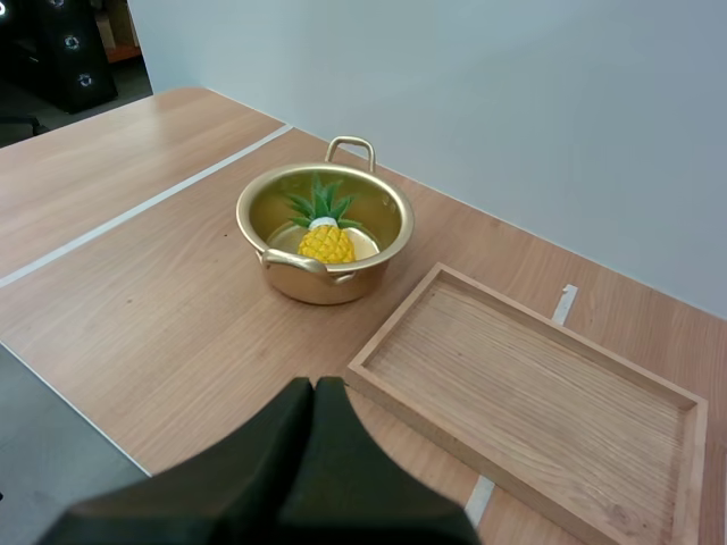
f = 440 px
Query: What is the distance between the camera and the surface at x=257, y=409 (mm)?
Result: 342 mm.
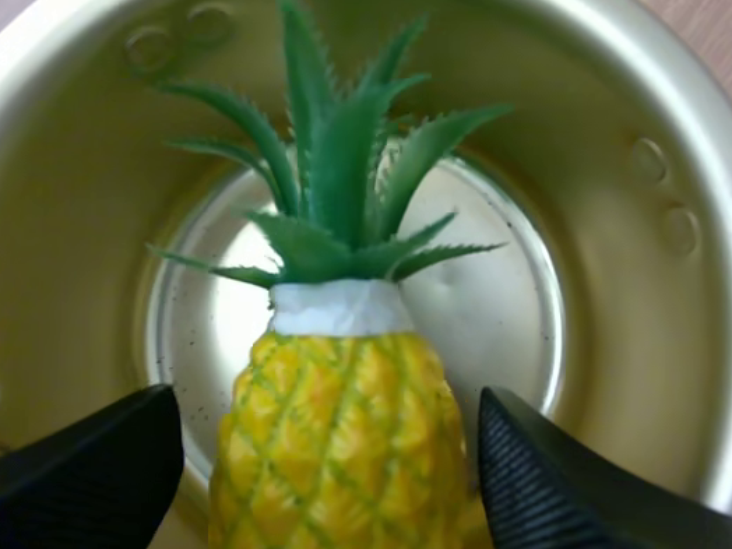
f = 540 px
Query: What is the distance between the camera and the surface at x=38, y=422 (mm)?
Result: 123 mm.
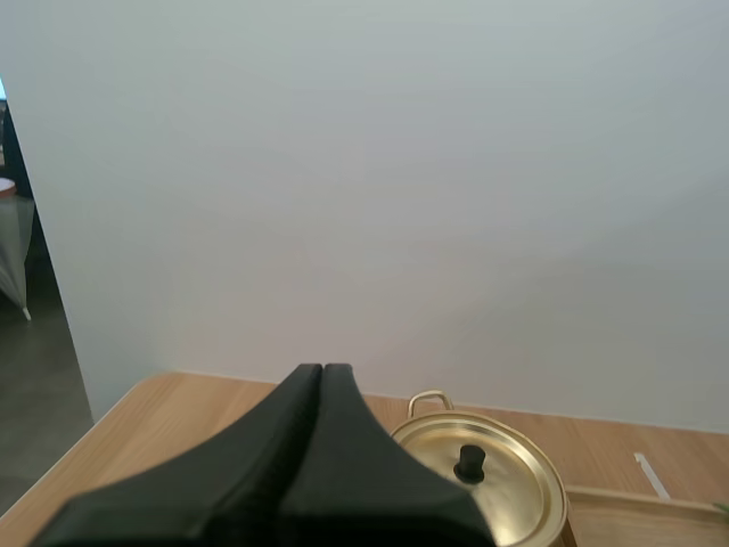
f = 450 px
Query: What is the distance between the camera and the surface at x=148, y=344 (mm)?
Result: 631 mm.
